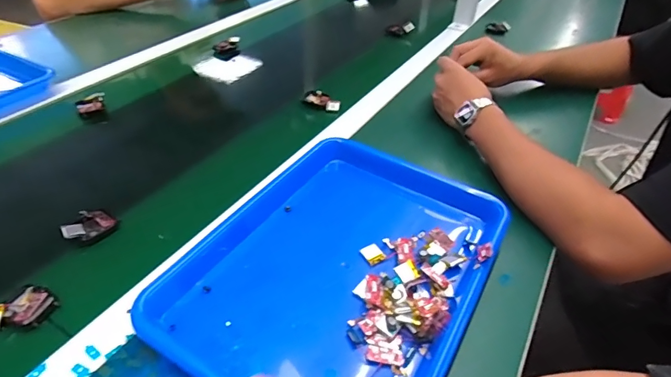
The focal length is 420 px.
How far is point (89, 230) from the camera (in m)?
0.448
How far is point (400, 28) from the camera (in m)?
0.925
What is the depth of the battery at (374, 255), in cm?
43.6
